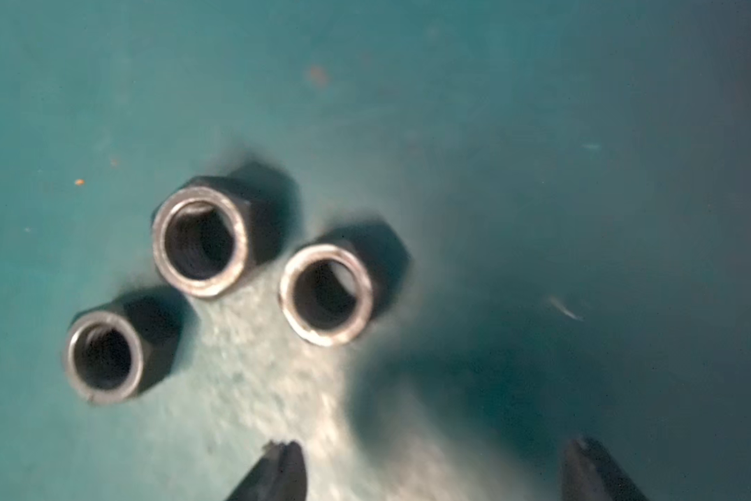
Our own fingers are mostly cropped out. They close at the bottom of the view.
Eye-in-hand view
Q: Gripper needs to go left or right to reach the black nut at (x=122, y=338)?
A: Left.
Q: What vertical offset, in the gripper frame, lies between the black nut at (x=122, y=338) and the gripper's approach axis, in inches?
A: 0.5 inches up.
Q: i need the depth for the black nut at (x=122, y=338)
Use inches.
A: 4.5 inches.
